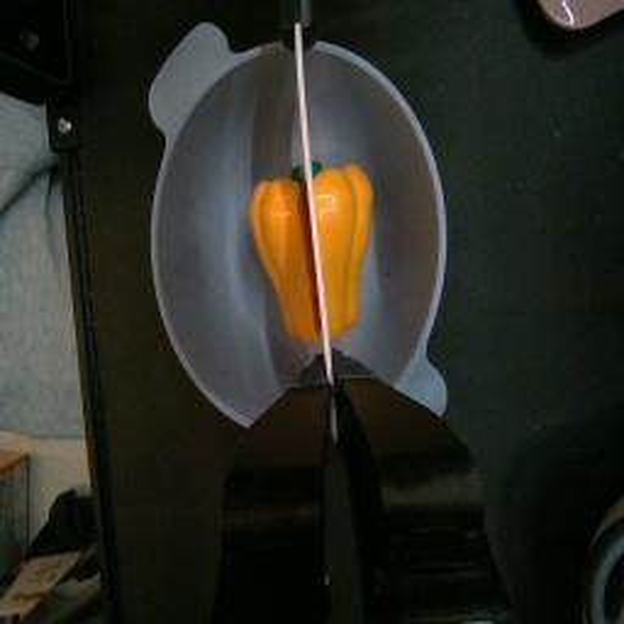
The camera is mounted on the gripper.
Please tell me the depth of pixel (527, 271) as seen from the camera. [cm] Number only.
18.0
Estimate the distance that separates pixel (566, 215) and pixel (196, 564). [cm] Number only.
23.6
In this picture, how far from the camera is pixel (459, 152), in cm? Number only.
18.3
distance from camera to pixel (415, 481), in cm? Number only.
7.3
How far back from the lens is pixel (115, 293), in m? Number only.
0.215
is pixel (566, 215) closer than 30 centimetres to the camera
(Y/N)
Y
